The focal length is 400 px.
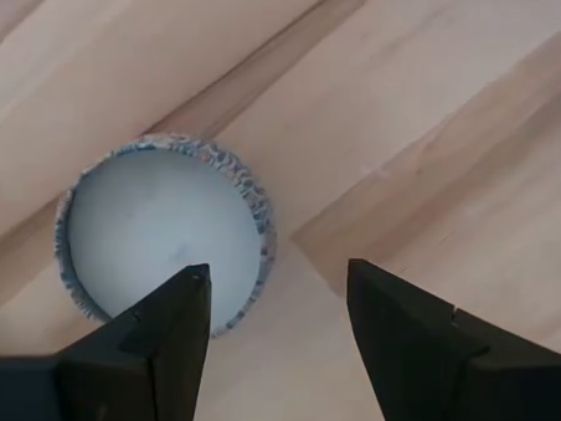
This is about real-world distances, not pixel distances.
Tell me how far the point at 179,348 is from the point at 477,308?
0.377 ft

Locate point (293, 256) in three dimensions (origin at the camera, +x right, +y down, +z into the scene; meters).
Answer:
(0.004, 0.016, 0.144)

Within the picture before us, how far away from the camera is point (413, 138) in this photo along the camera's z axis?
136 mm

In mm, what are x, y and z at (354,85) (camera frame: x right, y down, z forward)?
(23, -41, 132)

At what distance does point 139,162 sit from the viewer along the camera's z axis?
11.3 cm

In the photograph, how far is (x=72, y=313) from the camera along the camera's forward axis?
0.150 meters

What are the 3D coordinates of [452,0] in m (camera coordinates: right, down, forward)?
(0.053, -0.065, 0.129)

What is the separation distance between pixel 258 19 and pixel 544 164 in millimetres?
105

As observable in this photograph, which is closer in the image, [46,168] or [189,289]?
[189,289]

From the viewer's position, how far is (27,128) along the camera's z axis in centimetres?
13.5

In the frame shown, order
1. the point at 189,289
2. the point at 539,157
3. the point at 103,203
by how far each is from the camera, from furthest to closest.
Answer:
the point at 539,157 → the point at 103,203 → the point at 189,289

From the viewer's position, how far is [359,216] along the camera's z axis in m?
0.141

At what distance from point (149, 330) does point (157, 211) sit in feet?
0.196

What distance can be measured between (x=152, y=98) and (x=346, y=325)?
0.347 feet

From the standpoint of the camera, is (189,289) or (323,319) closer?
(189,289)

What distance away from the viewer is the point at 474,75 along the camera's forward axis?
13.3 cm

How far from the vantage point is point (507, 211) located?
141 mm

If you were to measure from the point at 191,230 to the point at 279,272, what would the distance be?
40 mm

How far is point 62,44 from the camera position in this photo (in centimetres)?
12.8

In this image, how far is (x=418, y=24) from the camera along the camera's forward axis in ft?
0.426

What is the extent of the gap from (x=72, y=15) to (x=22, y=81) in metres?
0.029

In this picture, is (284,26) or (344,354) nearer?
(284,26)

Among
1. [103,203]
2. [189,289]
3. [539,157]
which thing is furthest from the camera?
[539,157]
